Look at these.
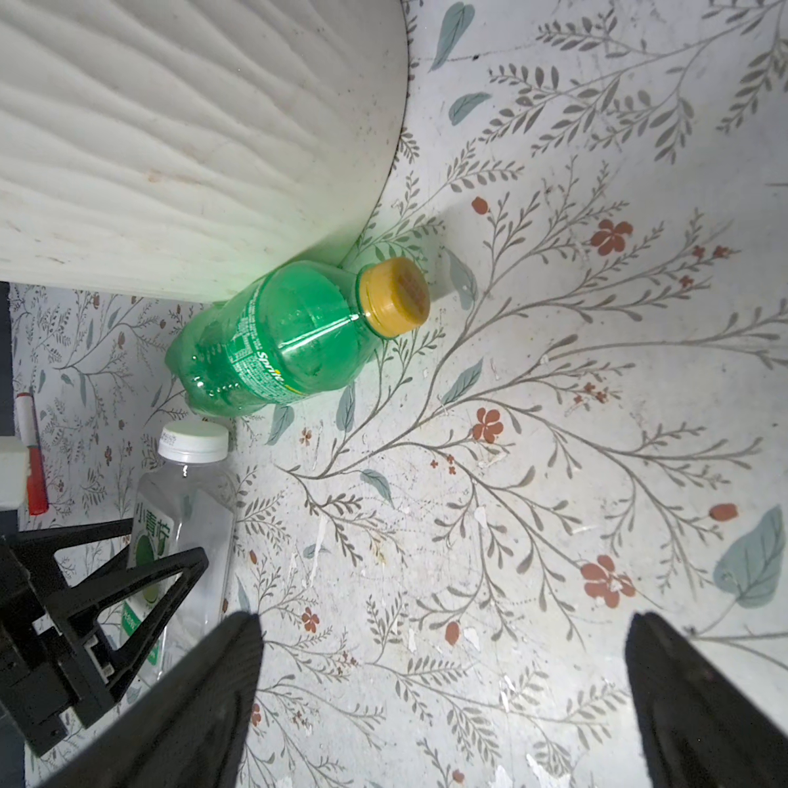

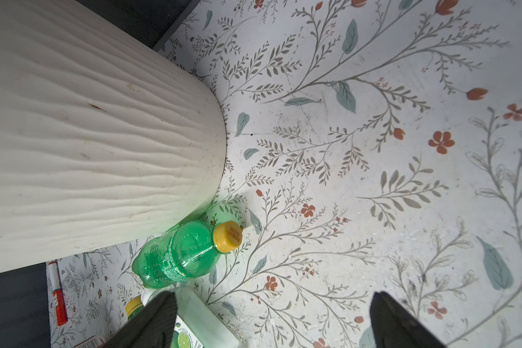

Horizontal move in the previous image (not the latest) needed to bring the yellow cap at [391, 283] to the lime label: left.
